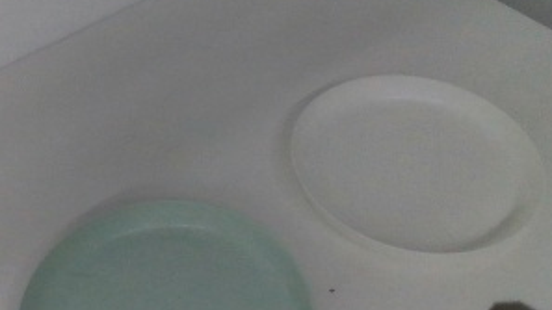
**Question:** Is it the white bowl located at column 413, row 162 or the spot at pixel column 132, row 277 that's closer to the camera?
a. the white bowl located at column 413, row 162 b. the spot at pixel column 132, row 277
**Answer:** b

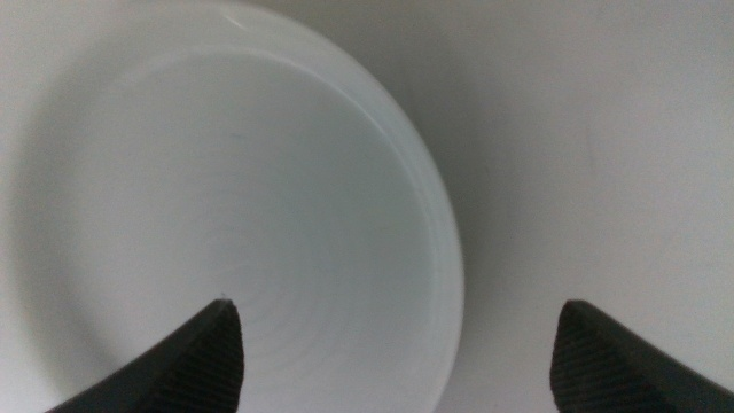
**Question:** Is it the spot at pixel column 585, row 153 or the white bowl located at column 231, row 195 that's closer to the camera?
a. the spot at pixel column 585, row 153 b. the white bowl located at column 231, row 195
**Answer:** a

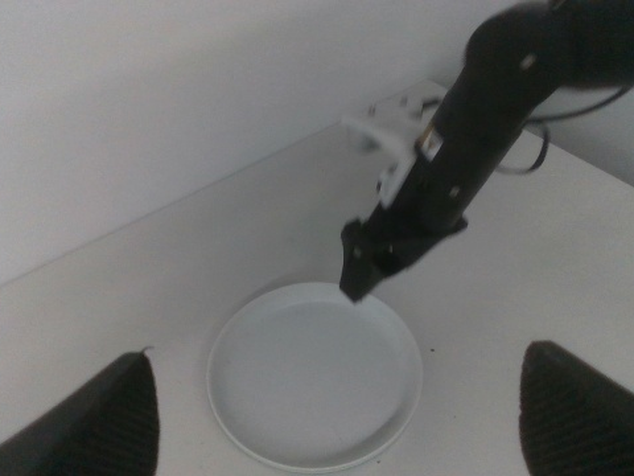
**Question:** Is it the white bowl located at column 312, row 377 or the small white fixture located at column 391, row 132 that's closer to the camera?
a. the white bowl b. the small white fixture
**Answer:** b

